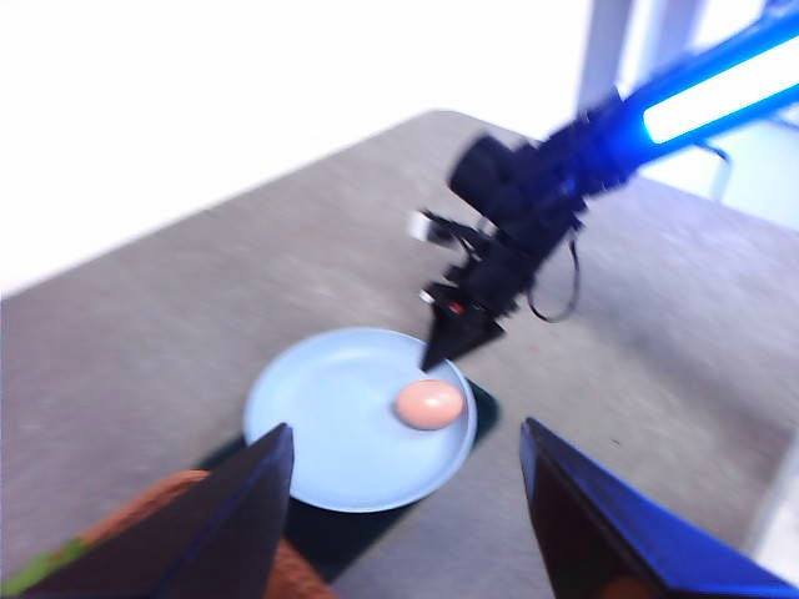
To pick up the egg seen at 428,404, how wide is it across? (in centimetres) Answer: 6.8 centimetres
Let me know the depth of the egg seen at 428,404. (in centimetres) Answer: 54.9 centimetres
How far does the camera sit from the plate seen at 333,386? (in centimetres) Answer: 60.0 centimetres
